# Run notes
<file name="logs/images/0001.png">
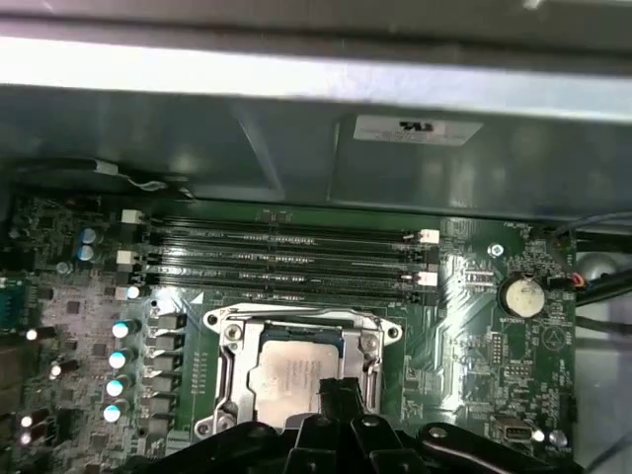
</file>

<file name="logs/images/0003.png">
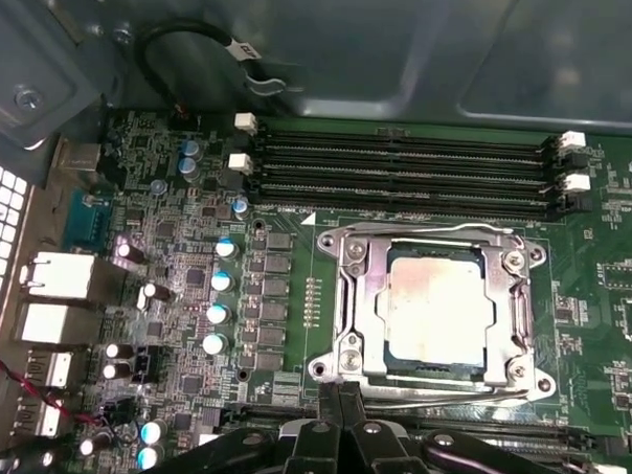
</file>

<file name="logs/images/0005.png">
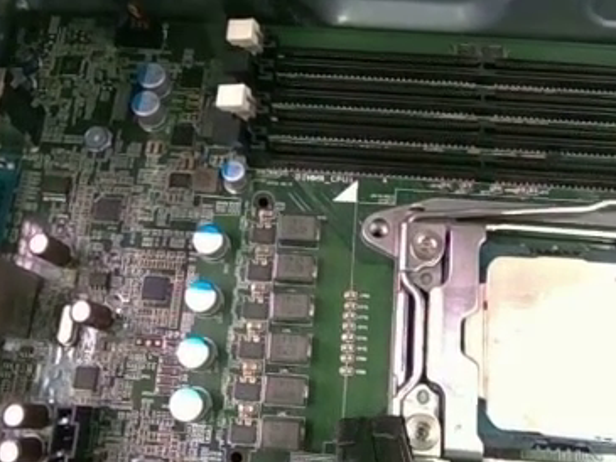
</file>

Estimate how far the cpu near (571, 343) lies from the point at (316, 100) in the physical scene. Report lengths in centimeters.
Straight line: 9.5 cm.
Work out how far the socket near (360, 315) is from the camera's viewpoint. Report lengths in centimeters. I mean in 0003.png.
Depth: 17.7 cm.
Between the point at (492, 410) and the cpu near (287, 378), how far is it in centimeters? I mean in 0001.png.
About 10.8 cm, straight-line.
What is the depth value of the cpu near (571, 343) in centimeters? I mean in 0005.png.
16.7 cm from the camera.
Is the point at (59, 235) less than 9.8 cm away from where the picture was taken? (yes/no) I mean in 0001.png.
no
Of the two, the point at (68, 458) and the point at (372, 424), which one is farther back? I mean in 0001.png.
It's the point at (68, 458).
